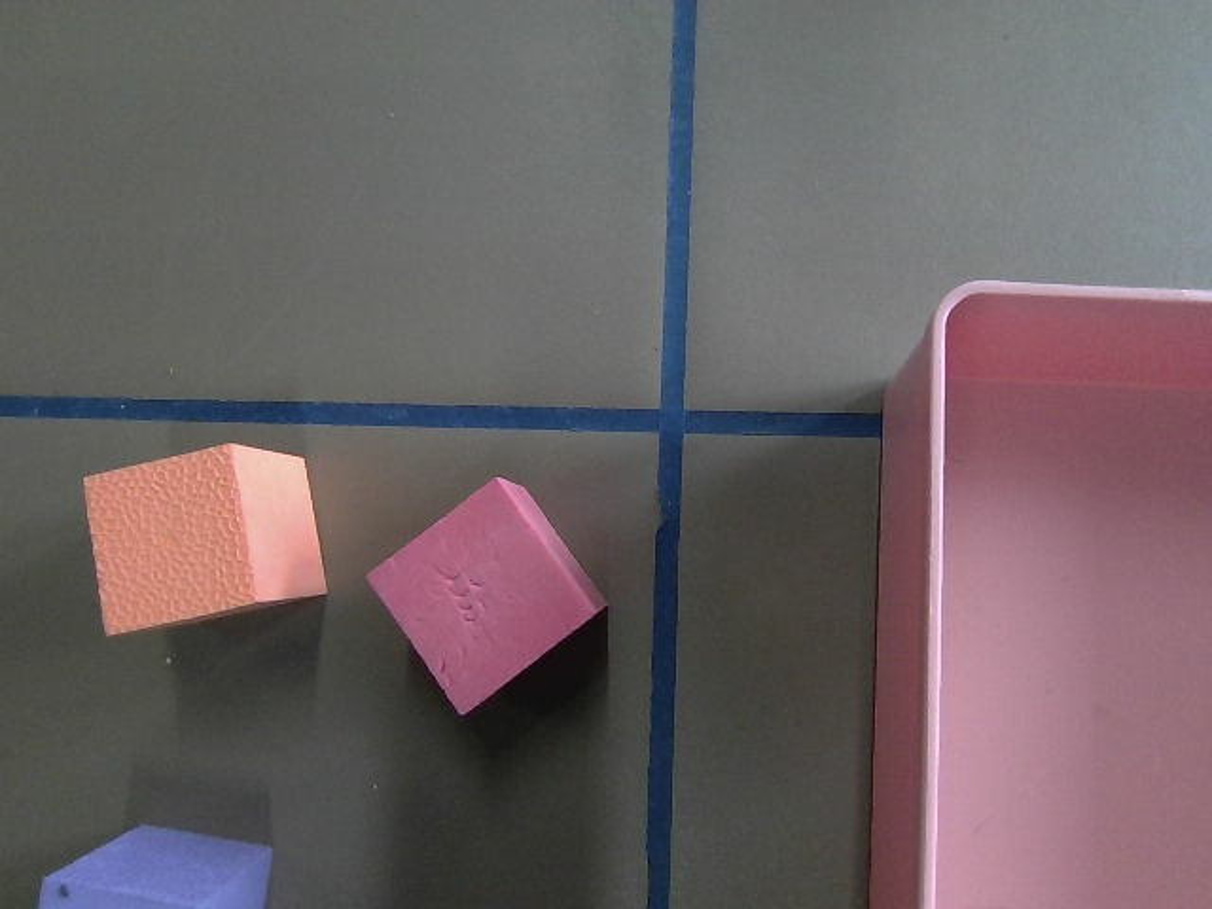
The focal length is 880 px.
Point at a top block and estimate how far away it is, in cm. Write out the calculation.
Location: (203, 534)
Endpoints: (188, 453), (216, 613)
Apparent span = sqrt((216 - 188)^2 + (613 - 453)^2) = 162 px
Actual span ≈ 6.0 cm
Depth = focal length * actual span / apparent span = 880 * 6.0 / 162 = 32.6 cm
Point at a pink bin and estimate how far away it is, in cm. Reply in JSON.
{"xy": [1046, 648], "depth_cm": 34.7}
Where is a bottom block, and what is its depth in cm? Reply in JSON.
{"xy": [148, 870], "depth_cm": 33.1}
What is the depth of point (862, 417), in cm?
36.5
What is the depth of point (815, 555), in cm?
36.1
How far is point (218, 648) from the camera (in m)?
0.377
